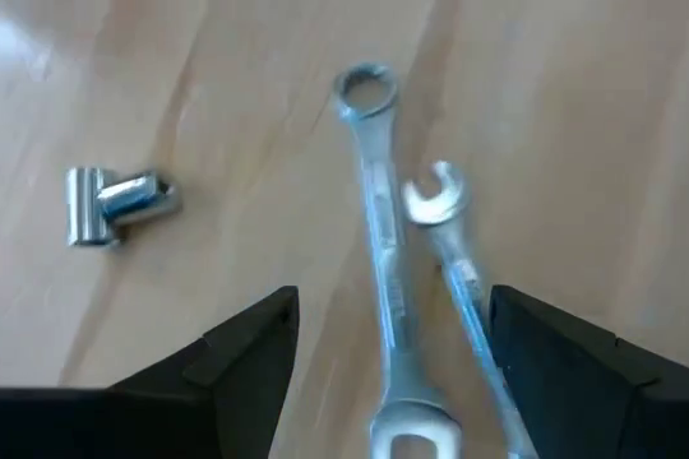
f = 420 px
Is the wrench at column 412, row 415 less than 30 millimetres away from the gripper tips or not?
No
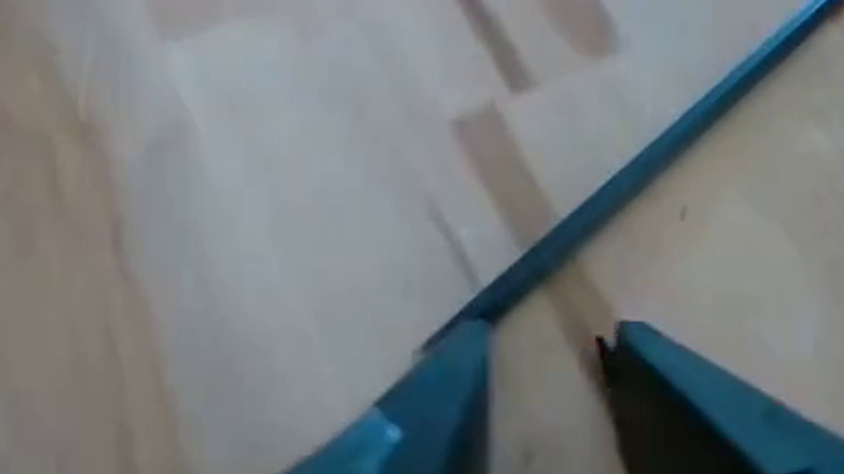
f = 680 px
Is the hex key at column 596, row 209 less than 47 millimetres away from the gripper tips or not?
Yes
